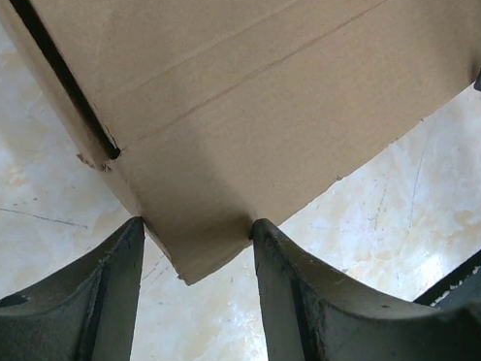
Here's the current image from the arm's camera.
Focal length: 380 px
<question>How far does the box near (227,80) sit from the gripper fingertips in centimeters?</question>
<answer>5.8</answer>
